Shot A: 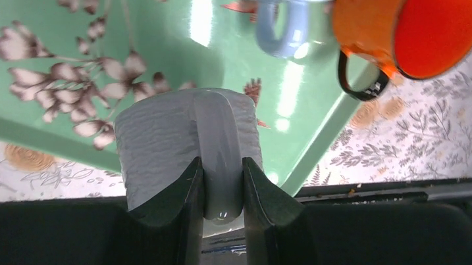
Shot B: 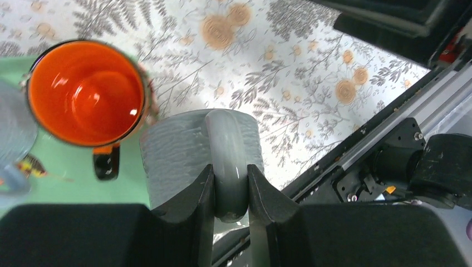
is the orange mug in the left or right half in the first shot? right
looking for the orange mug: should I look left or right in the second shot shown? left
